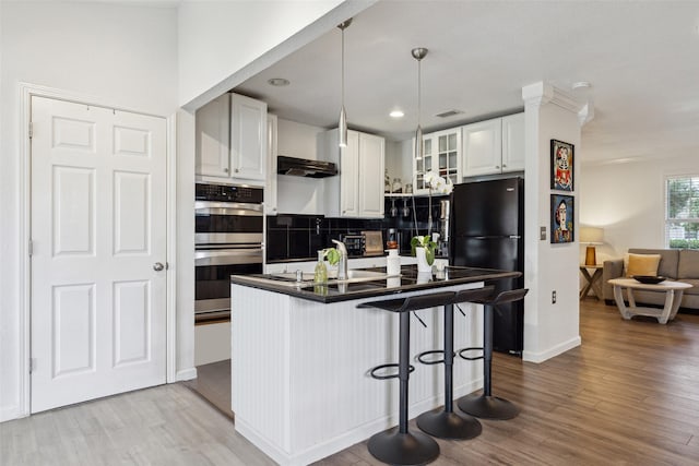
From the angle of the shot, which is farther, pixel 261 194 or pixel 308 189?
pixel 308 189

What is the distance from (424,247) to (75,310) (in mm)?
2386

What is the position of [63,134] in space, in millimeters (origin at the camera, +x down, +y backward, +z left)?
(-652, -2887, 1895)

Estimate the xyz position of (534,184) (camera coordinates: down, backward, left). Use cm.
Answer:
(-43, -393, -167)

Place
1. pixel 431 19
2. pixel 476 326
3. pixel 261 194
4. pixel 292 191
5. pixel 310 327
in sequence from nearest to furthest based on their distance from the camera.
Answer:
pixel 310 327 → pixel 431 19 → pixel 476 326 → pixel 261 194 → pixel 292 191

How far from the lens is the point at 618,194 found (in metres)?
7.72

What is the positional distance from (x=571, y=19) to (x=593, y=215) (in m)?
6.36

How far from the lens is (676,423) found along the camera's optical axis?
2682mm

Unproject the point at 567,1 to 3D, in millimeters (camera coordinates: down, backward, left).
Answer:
(-1292, -2428, -1216)

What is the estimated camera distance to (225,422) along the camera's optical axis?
2.66 m

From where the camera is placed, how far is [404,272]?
3127mm

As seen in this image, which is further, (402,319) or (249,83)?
(249,83)

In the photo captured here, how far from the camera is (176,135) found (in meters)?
3.37

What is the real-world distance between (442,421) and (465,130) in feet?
10.9

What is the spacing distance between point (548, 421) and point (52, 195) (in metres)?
3.47

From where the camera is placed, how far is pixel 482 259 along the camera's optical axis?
4.27 metres

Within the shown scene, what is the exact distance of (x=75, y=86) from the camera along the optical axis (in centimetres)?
293

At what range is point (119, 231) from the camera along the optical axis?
10.2 feet

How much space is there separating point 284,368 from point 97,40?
2.60 meters

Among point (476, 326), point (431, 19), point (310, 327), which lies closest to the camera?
point (310, 327)

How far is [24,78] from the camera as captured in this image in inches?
108

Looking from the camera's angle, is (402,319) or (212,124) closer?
(402,319)

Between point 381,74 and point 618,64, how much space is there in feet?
5.94
